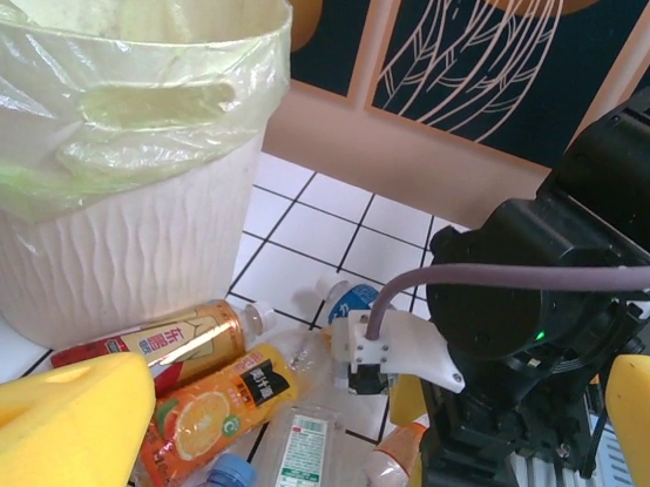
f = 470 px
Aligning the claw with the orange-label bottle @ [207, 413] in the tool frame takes 13 centimeters left and 22 centimeters down.
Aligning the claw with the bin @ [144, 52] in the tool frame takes 13 centimeters left and 4 centimeters up.
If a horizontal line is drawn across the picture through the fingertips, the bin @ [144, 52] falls above it.
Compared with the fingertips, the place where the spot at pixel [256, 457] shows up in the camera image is lower.
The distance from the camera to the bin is 25 centimeters.
